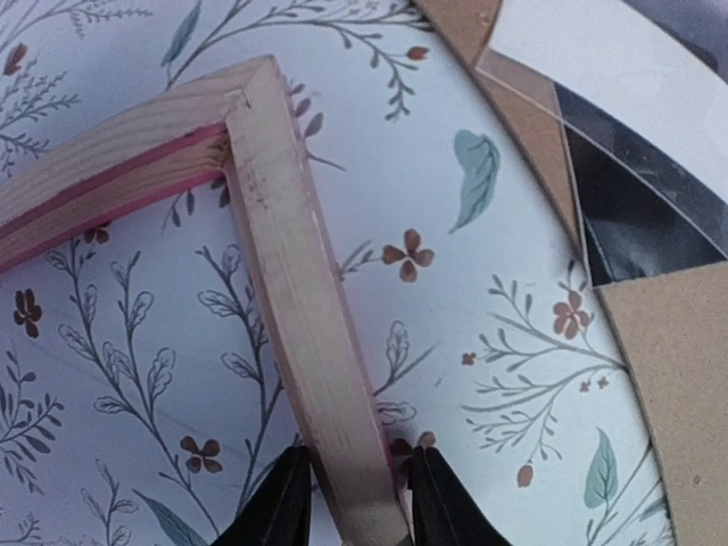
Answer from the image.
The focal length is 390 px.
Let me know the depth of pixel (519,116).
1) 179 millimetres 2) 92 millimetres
2)
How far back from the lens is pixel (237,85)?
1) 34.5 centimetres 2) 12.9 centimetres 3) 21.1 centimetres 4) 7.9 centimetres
4)
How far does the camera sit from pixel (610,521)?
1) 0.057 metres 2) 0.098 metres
2)
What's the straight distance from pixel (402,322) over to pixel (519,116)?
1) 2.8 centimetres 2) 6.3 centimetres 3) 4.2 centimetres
2)
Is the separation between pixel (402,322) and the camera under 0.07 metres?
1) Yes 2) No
2)
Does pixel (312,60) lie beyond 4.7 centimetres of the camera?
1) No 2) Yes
2)
